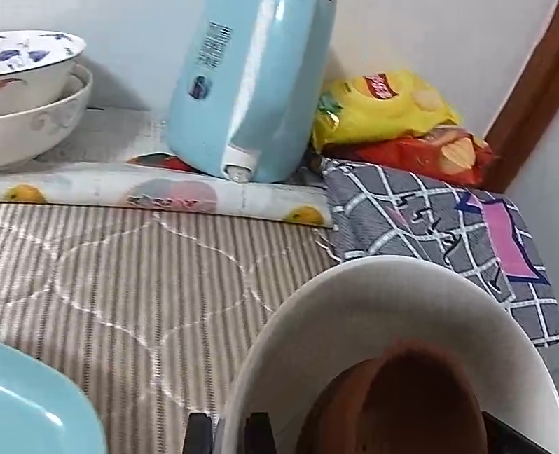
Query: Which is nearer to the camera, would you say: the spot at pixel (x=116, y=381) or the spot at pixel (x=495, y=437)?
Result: The spot at pixel (x=495, y=437)
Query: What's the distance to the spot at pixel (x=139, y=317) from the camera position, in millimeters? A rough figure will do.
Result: 281 millimetres
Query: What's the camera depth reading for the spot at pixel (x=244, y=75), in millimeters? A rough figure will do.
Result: 342 millimetres
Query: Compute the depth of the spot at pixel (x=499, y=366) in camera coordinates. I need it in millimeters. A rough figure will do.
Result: 136 millimetres
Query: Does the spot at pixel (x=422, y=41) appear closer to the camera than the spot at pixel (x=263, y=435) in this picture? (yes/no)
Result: No
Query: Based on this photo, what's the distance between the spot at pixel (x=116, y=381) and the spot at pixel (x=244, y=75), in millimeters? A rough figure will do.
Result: 254 millimetres
